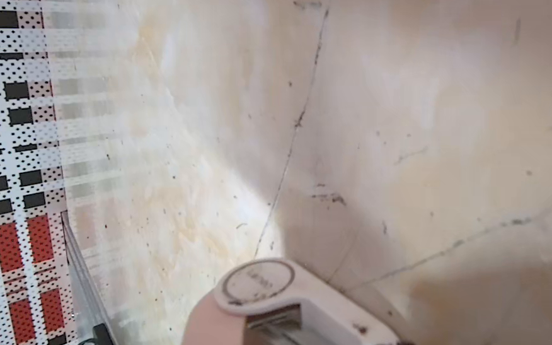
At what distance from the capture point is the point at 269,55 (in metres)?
0.135

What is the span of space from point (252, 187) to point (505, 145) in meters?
0.106

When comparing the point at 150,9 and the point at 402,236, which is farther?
the point at 150,9

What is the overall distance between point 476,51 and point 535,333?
0.050m

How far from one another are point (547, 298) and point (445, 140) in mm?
33

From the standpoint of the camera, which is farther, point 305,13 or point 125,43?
point 125,43

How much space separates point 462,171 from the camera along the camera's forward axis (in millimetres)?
79

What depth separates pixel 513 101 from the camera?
6.5 cm

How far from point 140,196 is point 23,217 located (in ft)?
1.487

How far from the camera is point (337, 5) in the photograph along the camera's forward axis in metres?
0.102

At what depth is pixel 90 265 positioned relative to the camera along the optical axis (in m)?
0.556

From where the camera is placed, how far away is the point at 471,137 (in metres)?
0.075

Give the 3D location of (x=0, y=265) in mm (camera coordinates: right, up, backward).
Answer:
(-351, -110, -700)

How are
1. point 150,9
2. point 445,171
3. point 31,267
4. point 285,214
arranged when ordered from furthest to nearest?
point 31,267 → point 150,9 → point 285,214 → point 445,171

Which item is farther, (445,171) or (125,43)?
(125,43)

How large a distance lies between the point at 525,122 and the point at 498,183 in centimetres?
1.2

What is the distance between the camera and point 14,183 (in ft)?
2.181

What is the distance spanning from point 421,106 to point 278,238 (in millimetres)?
81

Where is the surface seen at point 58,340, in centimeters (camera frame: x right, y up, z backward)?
(-31.3, -23.5, -78.2)

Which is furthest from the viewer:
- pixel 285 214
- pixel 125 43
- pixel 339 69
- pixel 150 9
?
pixel 125 43

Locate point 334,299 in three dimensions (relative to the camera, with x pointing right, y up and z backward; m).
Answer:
(0.017, -0.032, -0.120)

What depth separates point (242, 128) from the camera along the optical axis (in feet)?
0.525

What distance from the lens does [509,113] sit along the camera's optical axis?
6.7cm
